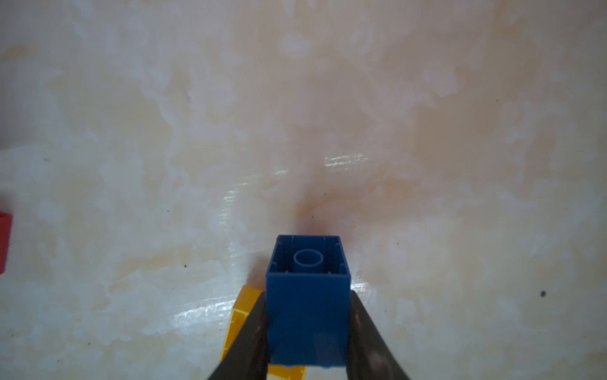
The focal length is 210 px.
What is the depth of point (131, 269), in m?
0.14
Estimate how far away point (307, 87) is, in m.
0.12
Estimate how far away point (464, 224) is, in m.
0.13
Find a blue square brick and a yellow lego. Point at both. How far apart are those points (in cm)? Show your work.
Blue square brick: pixel (308, 273), depth ≈ 7.8 cm
Yellow lego: pixel (249, 293), depth ≈ 12.4 cm
Gap across the image ≈ 4.5 cm
Depth gap = 12.4 - 7.8 = 4.6 cm
Straight-line distance = √(gap across the image² + depth gap²) = √(4.5² + 4.6²) = 6.4 cm
